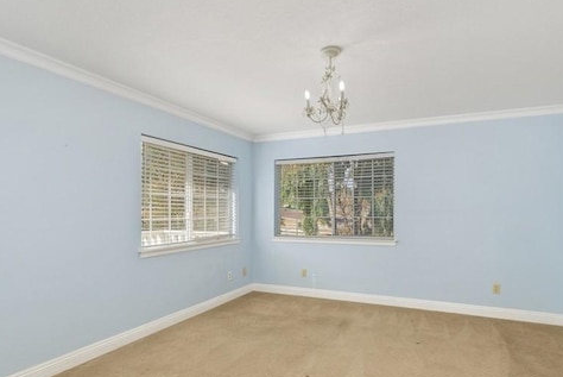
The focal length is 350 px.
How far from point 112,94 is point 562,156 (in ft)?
15.3

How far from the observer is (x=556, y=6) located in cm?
193

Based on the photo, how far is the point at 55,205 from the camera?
9.12 ft

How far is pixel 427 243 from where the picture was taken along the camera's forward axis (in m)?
4.32

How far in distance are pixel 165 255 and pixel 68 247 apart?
1.06m

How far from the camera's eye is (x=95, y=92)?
3.14 m

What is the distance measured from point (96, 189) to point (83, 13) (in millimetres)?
1500

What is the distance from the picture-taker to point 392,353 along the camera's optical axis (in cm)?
301

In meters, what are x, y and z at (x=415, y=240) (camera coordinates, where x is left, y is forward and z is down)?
(-1.70, 4.38, 0.67)

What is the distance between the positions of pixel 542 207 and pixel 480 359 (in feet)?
6.53

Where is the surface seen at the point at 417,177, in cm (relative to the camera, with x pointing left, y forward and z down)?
(-174, 442, -13)

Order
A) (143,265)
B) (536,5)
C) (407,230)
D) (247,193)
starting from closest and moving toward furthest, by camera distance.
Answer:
(536,5) → (143,265) → (407,230) → (247,193)

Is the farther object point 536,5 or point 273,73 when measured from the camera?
point 273,73

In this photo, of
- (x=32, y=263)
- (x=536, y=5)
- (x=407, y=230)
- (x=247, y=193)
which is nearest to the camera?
(x=536, y=5)

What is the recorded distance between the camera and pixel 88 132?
306 centimetres

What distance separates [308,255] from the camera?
16.4 ft

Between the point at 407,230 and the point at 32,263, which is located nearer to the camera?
the point at 32,263

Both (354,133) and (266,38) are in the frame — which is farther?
(354,133)

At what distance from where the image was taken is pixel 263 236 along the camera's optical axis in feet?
17.4

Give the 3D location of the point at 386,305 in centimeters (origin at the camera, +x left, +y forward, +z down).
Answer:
(-137, 447, 152)

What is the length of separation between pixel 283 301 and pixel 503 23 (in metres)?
3.87

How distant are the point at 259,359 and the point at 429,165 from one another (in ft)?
9.94

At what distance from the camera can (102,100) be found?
10.5 ft
